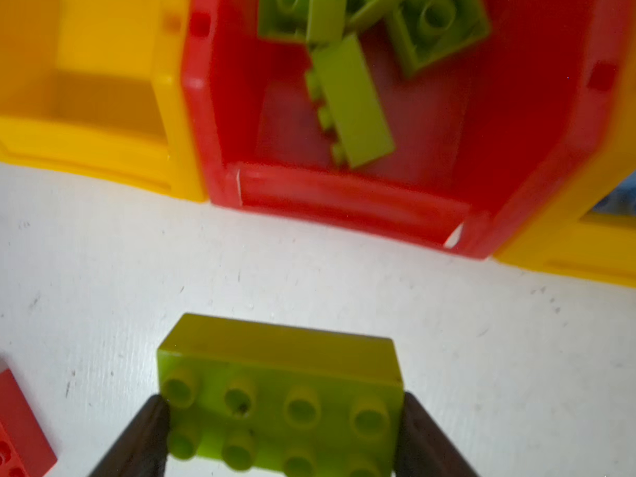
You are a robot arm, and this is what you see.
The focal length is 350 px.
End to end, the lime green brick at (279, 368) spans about 5.3 cm.
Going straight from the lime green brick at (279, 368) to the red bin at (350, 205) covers 8.1 cm.
